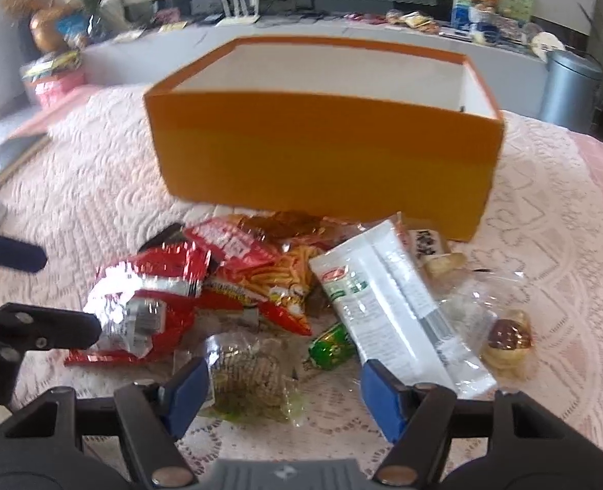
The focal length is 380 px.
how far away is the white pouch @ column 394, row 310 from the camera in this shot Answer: It's roughly 220 mm from the lens.
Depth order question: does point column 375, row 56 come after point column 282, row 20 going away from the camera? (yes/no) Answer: no
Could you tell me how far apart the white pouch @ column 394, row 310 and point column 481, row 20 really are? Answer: I'd say 1785 mm.
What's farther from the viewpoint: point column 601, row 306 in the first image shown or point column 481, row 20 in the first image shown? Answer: point column 481, row 20 in the first image shown
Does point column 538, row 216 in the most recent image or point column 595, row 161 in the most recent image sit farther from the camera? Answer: Point column 595, row 161 in the most recent image sits farther back.
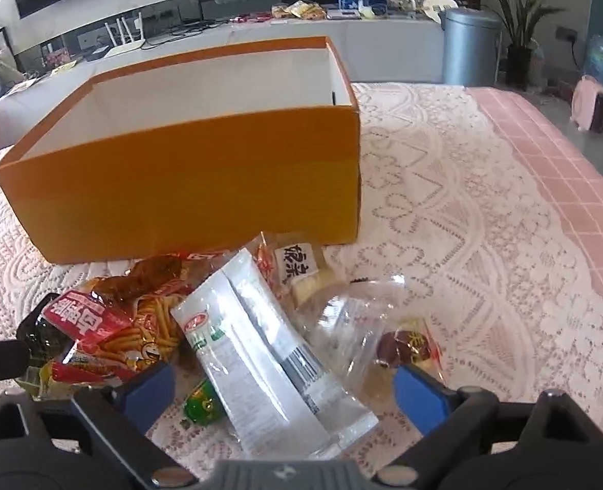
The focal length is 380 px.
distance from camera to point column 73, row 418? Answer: Looks like 72 mm.
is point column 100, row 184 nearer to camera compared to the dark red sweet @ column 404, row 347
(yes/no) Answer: no
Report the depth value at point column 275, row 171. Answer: 257 mm or so.
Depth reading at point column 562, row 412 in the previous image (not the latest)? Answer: Somewhere near 200 mm.
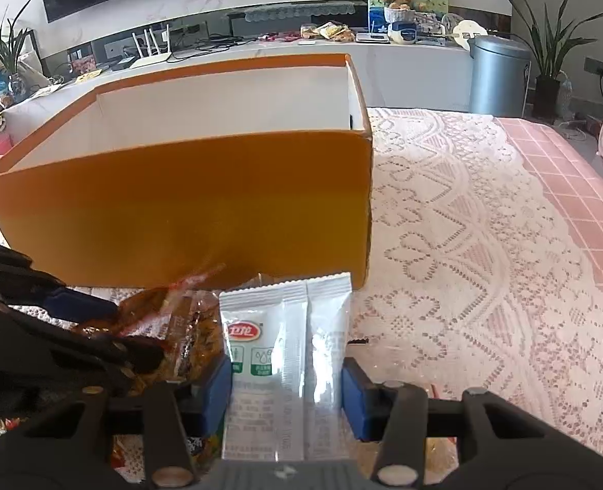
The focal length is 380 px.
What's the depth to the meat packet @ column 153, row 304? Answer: That's 234 mm.
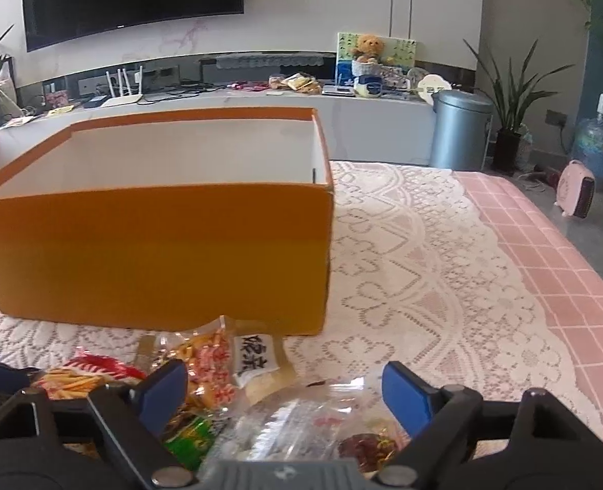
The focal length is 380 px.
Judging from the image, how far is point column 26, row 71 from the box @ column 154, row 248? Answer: That's roughly 2267 mm.
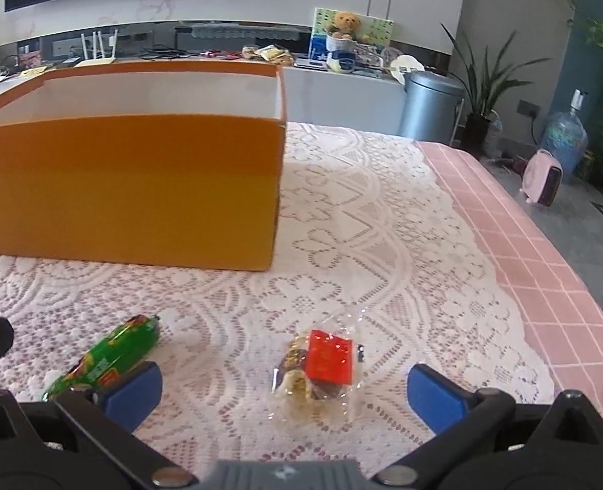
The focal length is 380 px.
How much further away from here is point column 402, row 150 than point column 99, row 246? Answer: 291 mm.
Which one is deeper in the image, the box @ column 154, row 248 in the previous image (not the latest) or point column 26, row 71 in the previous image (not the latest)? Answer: It would be point column 26, row 71 in the previous image (not the latest).
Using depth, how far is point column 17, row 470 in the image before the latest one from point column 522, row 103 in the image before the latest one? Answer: Somewhere around 2096 mm.
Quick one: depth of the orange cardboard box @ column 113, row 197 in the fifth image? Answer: It's about 236 mm away.
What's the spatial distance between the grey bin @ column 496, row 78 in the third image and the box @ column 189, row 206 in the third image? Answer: About 1538 mm apart.
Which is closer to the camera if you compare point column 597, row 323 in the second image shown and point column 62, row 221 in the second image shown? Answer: Pretty sure it's point column 597, row 323 in the second image shown.
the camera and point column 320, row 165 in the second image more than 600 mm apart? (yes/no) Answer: no
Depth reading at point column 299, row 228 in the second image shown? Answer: Looks like 293 mm.
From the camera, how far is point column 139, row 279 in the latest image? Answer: Roughly 261 mm.
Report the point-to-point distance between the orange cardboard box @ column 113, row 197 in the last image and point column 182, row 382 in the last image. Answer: Roughly 132 mm in a straight line.
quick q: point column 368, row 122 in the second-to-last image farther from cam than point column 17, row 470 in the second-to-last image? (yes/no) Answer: yes
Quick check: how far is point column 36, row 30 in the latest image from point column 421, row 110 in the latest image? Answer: Around 2025 mm, point to point.
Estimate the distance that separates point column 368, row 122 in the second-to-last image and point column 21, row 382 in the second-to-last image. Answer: About 1690 mm, straight-line.
